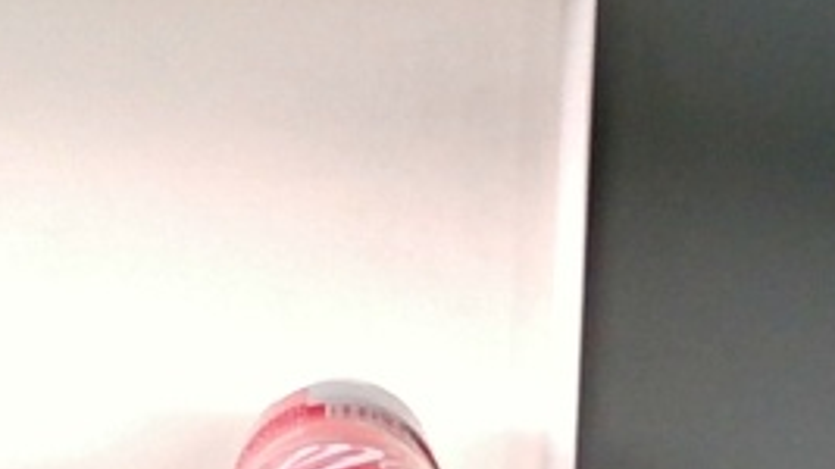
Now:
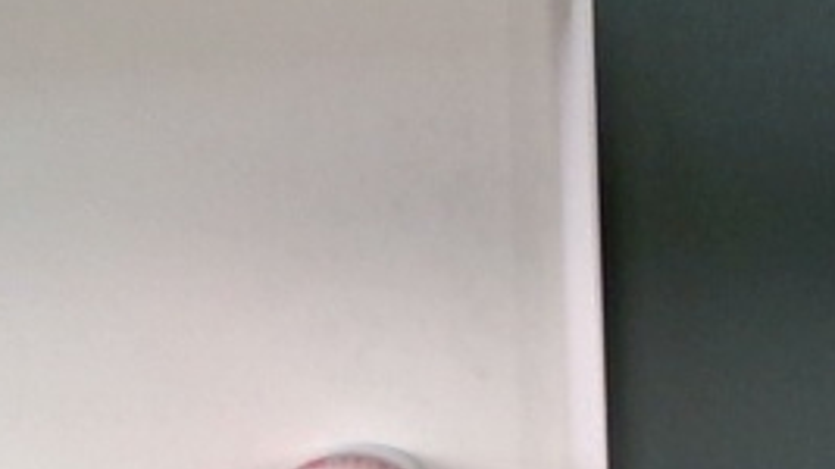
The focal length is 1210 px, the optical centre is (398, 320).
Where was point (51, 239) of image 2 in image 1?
[137, 120]
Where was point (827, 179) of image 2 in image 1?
[781, 117]
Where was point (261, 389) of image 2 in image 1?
[301, 256]
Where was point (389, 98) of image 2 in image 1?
[424, 23]
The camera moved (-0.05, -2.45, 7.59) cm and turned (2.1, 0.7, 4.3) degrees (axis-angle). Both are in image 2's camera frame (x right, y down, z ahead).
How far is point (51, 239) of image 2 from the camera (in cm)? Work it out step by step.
Same point in image 1: (137, 120)
Lens distortion: small
Without the rotation = (137, 120) rotated by (-2.1, -0.7, -4.3) degrees = (110, 185)
Shift in x = 110 − 51 = 59 px
Pixels from centre = 110 − 398 = -288 px
Depth = (focal length × move right − pixels from centre × move ahead) ÷ shift = (1210 × (-0.05) − (-288) × 7.59) ÷ 59 = (-60.5 − (-2185.92)) ÷ 59 = 2125.42 ÷ 59 = 36.0 cm
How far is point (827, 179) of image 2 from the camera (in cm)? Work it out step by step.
Same point in image 1: (781, 117)
Lens distortion: small
Without the rotation = (781, 117) rotated by (-2.1, -0.7, -4.3) degrees = (748, 136)
Shift in x = 748 − 827 = -79 px
Pixels from centre = 748 − 398 = 350 px
Depth = (focal length × move right − pixels from centre × move ahead) ÷ shift = (1210 × (-0.05) − 350 × 7.59) ÷ (-79) = (-60.5 − 2656.5) ÷ (-79) = -2717 ÷ (-79) = 34.4 cm
